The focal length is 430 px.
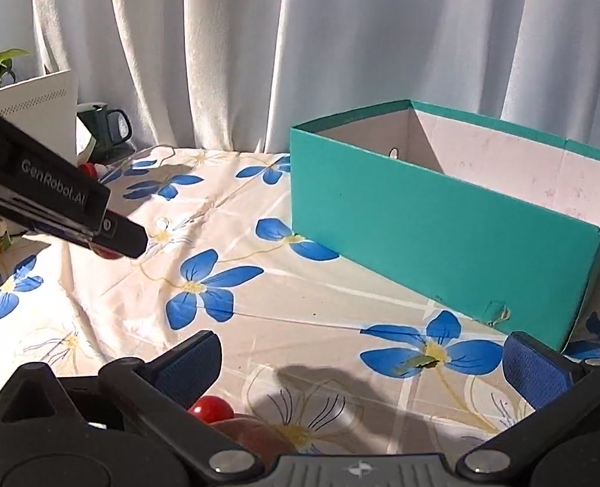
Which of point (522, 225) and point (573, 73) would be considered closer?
point (522, 225)

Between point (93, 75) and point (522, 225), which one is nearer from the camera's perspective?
point (522, 225)

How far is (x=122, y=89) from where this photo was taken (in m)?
0.675

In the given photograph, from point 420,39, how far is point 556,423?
1.960 ft

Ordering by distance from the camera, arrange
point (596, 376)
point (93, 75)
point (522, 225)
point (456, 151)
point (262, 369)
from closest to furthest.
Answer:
point (596, 376) < point (522, 225) < point (262, 369) < point (456, 151) < point (93, 75)

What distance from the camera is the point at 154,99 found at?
652 mm

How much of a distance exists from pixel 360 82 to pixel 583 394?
1.919 ft

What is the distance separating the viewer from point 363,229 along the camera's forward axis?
370 millimetres

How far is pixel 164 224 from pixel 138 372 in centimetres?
40.2

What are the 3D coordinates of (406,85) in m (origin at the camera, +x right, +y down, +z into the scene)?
(0.151, -0.231, 0.588)

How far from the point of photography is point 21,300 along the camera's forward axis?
35.2 centimetres

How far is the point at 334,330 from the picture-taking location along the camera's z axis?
31.8 cm

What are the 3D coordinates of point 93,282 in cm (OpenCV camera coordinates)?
(-19.7, 3.7, 37.8)

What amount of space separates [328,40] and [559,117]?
360 mm

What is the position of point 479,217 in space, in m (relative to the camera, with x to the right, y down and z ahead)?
(0.123, -0.018, 0.280)

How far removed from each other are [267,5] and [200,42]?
10.9cm

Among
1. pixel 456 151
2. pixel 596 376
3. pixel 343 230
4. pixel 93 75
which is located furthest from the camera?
pixel 93 75

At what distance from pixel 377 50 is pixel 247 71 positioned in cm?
18.9

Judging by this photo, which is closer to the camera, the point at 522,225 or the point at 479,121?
the point at 522,225

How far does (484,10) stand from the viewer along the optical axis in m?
0.496

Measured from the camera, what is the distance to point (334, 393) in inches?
10.50

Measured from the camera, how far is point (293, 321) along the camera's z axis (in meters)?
0.329

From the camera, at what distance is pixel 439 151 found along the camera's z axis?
50.9cm
